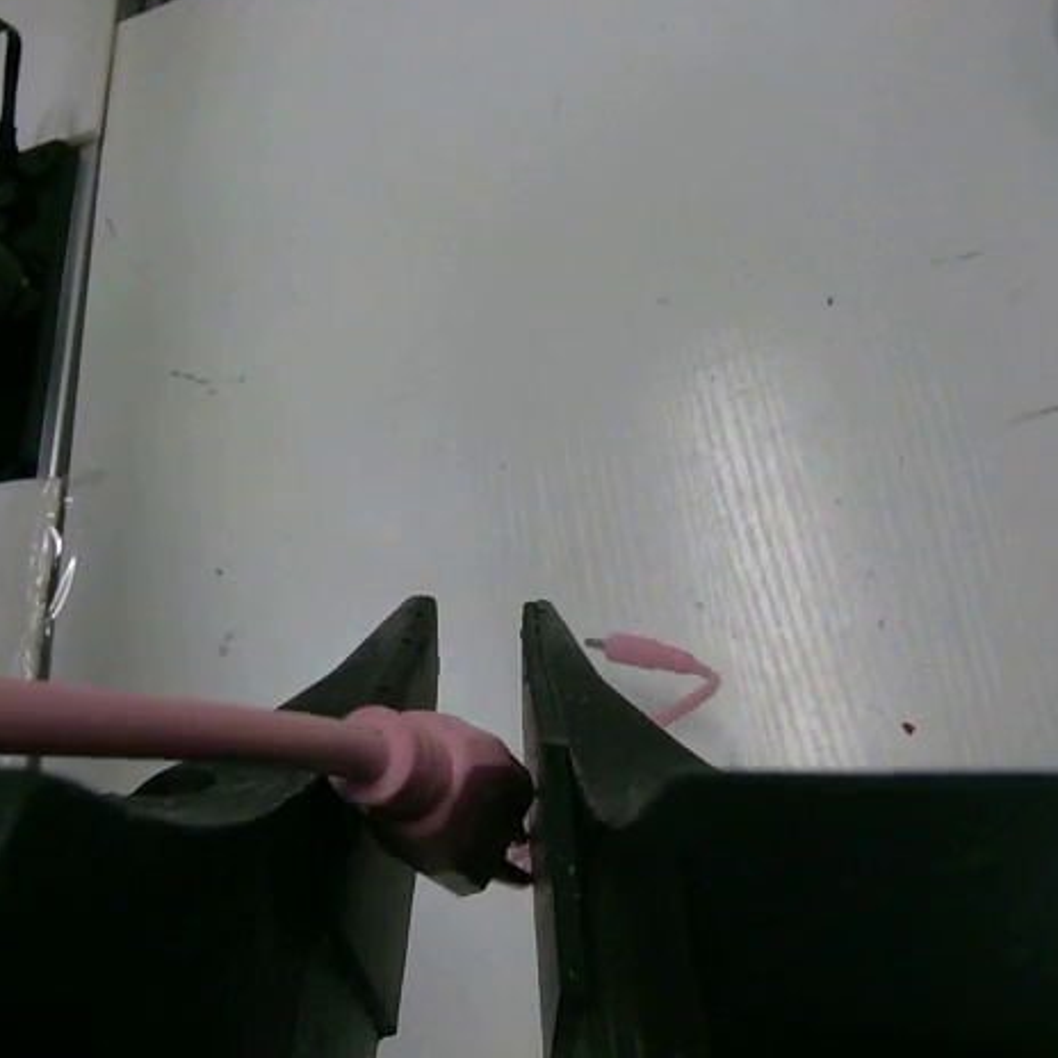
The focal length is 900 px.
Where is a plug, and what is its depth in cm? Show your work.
Location: (450, 801)
Endpoints: (426, 875), (441, 714)
Apparent size = sqrt((441 - 426)^2 + (875 - 714)^2) = 162 px
Physical size ≈ 1.6 cm
Depth = focal length * physical size / apparent size = 900 * 1.6 / 162 = 8.9 cm
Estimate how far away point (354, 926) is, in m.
0.105
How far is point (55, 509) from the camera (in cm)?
39.2
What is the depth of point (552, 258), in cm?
36.2
